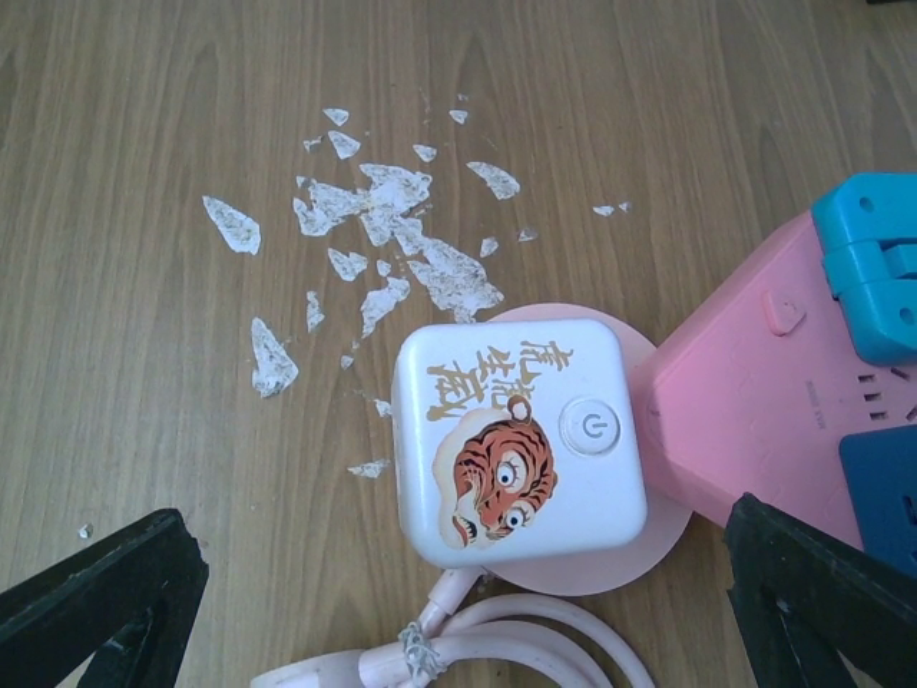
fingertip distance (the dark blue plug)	138 mm
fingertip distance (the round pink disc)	106 mm
